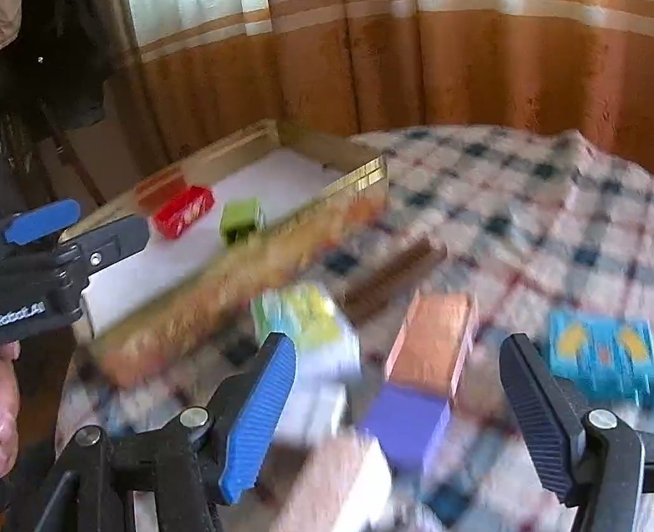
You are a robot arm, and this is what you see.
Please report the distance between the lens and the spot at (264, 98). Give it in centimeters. 97.0
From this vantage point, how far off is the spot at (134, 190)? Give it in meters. 0.371
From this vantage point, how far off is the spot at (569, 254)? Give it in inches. 10.3
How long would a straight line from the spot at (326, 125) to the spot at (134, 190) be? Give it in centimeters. 55.8
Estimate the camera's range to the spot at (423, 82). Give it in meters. 0.683
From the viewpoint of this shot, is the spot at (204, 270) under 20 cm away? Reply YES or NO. NO
